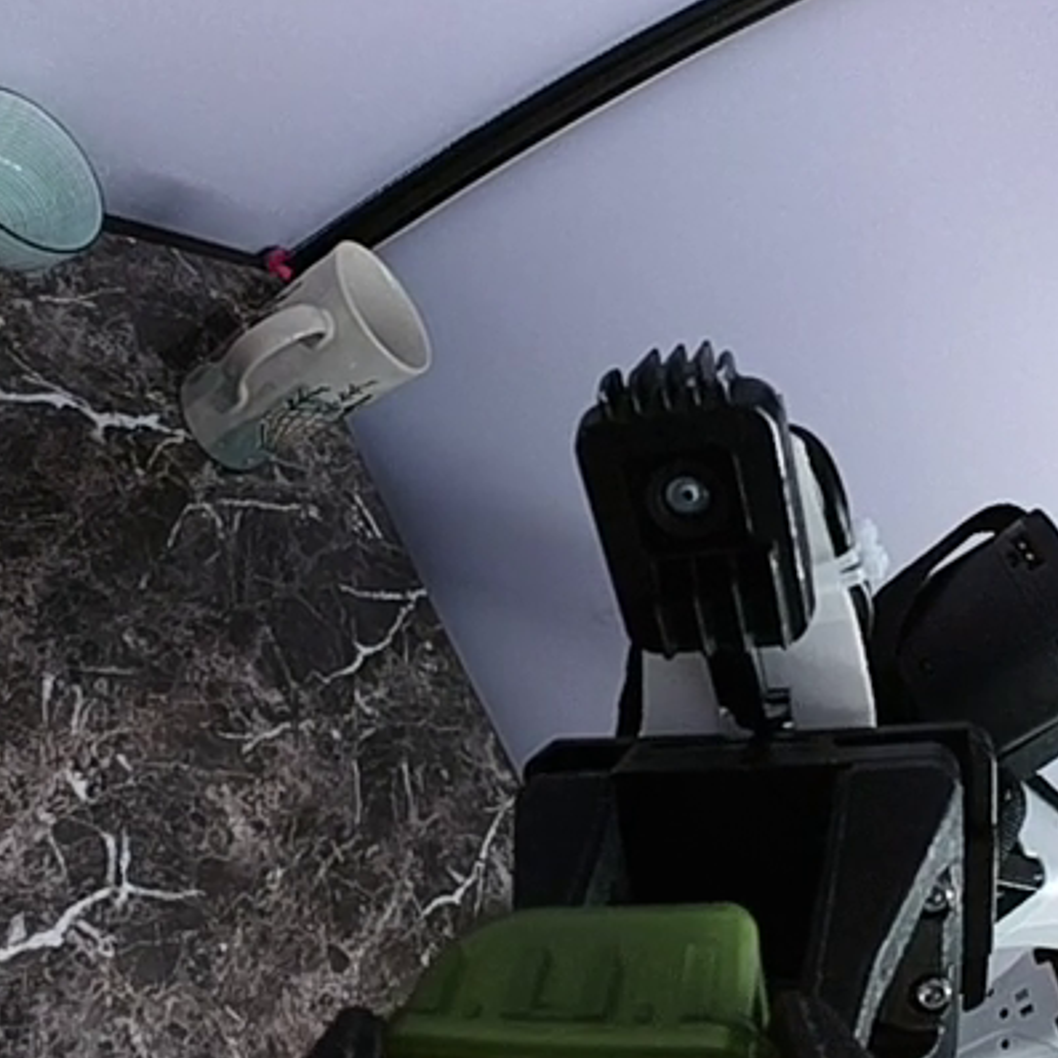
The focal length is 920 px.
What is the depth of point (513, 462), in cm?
77.0
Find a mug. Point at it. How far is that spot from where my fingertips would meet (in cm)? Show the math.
Where the fingertips would meet: at (588, 1048), depth ≈ 9.2 cm
Mug: at (342, 339), depth ≈ 47.9 cm
Forward = object depth - fingertip depth = 47.9 - 9.2 = 38.7 cm
Right of the fingertips ≈ -12.4 cm
Down from the fingertips ≈ -17.6 cm
Straight-line distance = √(forward² + right² + down²) = √(38.7² + (-12.4)² + (-17.6)²) = 44.3 cm
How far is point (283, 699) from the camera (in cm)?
49.9
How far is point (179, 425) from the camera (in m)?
0.519
